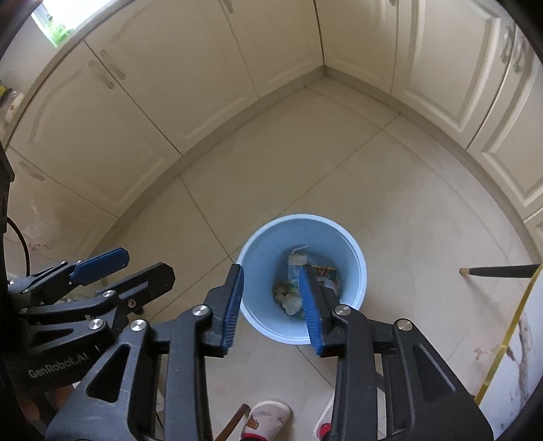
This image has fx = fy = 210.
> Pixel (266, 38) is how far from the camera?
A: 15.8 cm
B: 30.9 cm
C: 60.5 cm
C
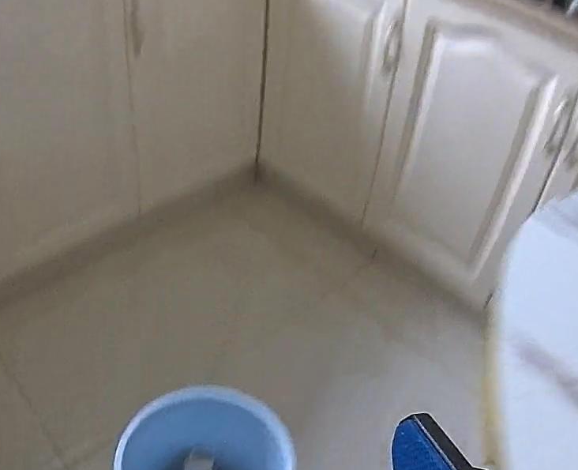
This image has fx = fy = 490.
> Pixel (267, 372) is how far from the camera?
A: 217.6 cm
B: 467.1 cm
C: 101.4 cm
C
